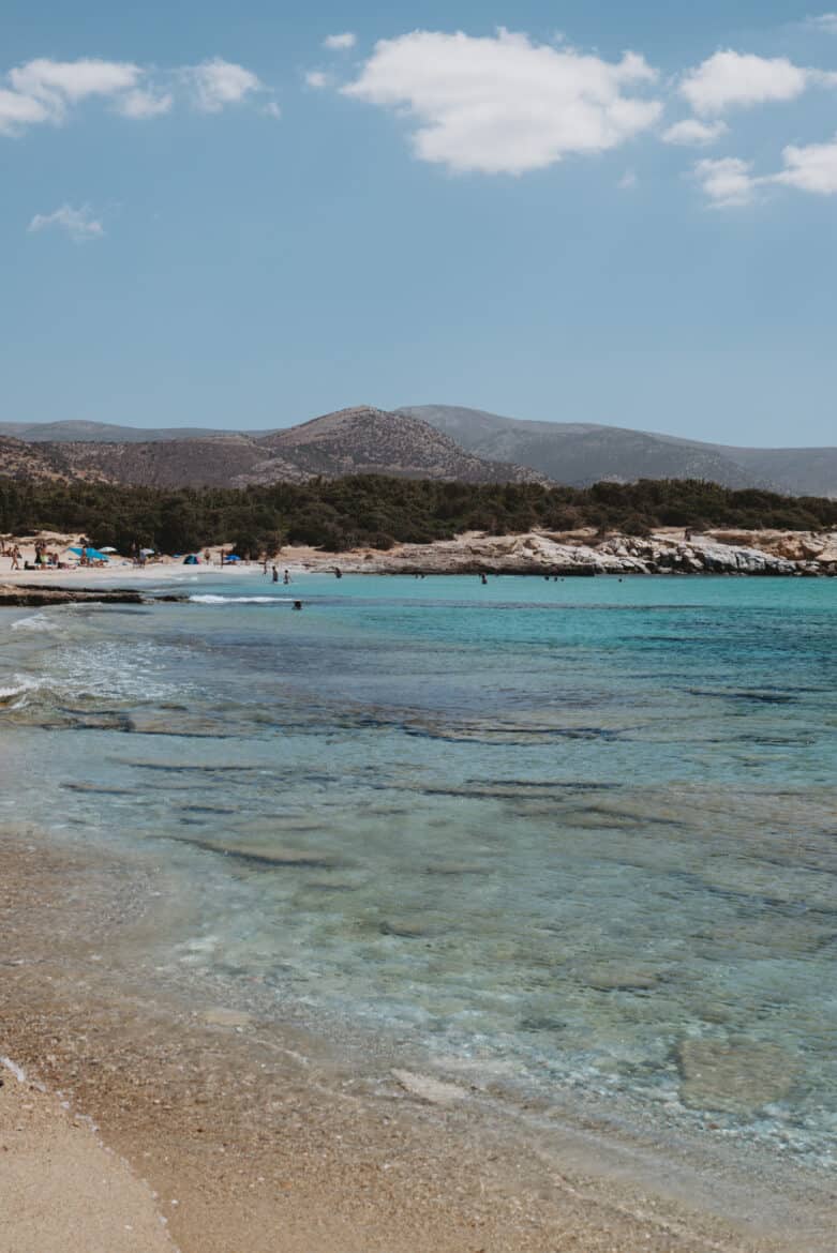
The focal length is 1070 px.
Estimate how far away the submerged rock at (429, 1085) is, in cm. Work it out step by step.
Edges: (392, 1074), (466, 1096)
Real size ≈ 40.1 cm
Size in the image = √((466 - 392)² + (1096 - 1074)²) = 77 px
Distance from the camera = focal length × real size / size in the image = 1070 × 40.1 / 77 = 557.2 cm
